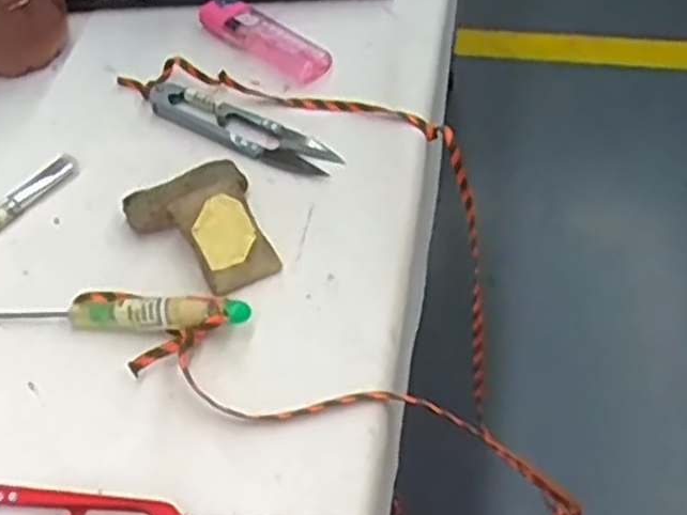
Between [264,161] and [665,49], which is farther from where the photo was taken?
[665,49]

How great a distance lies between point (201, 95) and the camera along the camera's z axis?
0.41 m

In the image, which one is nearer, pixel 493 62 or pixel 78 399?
pixel 78 399

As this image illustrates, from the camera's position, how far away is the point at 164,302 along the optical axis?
0.32 meters

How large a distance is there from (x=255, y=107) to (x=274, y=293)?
0.11 meters

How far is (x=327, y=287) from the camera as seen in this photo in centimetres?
34.0

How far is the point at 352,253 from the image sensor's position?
347mm

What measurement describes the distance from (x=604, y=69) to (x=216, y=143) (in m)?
1.20

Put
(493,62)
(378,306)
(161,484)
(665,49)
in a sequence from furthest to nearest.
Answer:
(493,62) > (665,49) > (378,306) > (161,484)

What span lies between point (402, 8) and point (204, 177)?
16.4 centimetres

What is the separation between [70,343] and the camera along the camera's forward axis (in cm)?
32.5

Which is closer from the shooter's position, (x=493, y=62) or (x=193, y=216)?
(x=193, y=216)

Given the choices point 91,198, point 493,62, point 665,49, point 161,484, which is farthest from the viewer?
point 493,62

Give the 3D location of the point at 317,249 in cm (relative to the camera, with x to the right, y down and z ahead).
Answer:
(-1.1, -0.3, 35.0)

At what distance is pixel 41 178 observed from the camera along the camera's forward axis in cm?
37.6

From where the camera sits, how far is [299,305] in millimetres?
336

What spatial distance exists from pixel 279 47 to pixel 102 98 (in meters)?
0.09

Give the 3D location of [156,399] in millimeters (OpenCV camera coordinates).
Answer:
(-69, 52, 309)

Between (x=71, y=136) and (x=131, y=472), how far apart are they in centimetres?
18.5

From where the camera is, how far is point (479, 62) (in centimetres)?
155.2

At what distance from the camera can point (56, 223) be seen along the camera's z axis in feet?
1.21

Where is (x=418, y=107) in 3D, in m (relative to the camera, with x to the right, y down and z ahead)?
(0.036, -0.072, 0.409)
